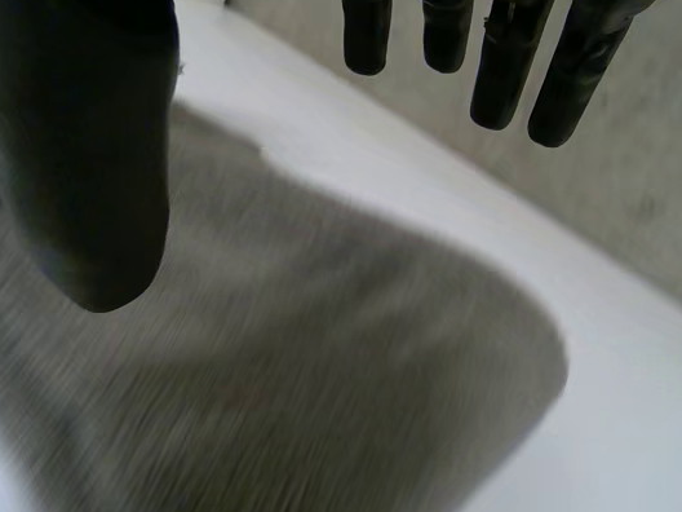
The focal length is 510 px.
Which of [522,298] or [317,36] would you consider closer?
[522,298]

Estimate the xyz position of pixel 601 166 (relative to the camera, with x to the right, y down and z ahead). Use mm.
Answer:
(312, -108, 601)

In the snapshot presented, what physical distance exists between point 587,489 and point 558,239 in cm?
34.7

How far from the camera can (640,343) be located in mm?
449

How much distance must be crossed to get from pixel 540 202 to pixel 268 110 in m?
0.367

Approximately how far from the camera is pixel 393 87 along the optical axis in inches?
29.64

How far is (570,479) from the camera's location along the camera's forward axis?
0.953ft

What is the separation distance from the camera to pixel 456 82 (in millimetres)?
691

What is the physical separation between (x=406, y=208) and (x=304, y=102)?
220mm

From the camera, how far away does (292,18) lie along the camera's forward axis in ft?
2.779

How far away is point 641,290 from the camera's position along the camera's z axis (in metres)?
0.561

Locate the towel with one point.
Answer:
[287,392]

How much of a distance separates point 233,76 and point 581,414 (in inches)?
18.61

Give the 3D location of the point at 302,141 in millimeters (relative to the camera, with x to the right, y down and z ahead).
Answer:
(-36, -109, 485)

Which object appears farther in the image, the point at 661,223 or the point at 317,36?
the point at 317,36

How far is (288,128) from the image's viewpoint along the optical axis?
1.642ft

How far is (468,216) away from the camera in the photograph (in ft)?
1.664

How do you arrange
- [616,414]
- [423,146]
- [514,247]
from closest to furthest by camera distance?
[616,414] → [514,247] → [423,146]
